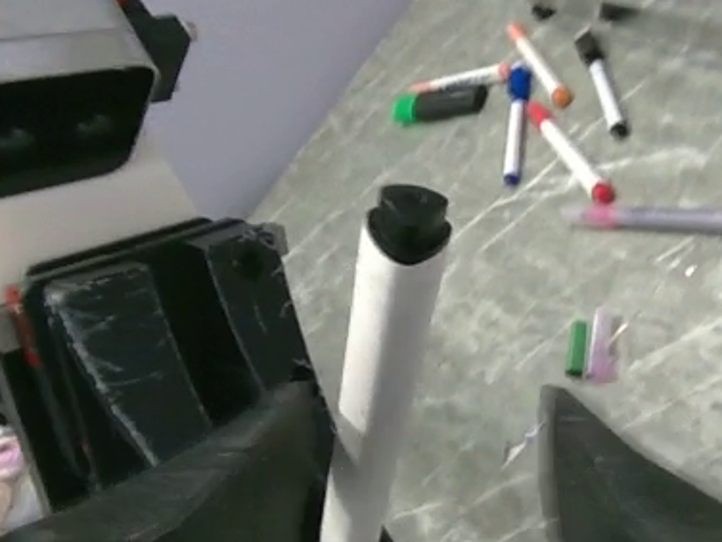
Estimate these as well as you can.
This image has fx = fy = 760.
Question: Between the surface at (395,311) and the surface at (680,104), how much farther out is the latter (millimeters)?
Answer: by 323 millimeters

Question: Which is closest to the camera between the surface at (696,357) and the white pen at (383,410)?
Answer: The white pen at (383,410) is nearer.

Question: Distance of the surface at (90,255) from the lens (millimeters)?
Answer: The depth is 189 millimeters.

Question: farther from camera: the surface at (299,81) or the surface at (523,500)?
Answer: Probably the surface at (299,81).

Question: At what distance from the camera does the surface at (362,202) appear (millimeters)?
Answer: About 667 millimeters.

Question: The white pen at (383,410) from the surface at (362,202), distance (millimeters)?
Answer: I'd say 548 millimeters.

